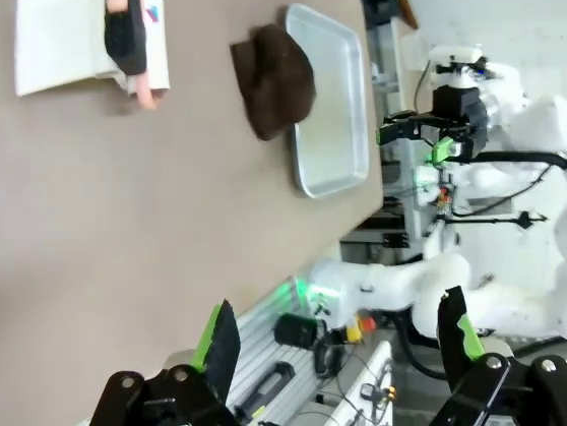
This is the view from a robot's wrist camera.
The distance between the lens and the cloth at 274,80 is 53 cm.
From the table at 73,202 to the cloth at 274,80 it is 33 cm.
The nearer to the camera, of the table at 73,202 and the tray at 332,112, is the table.
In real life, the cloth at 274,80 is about 17 cm long.
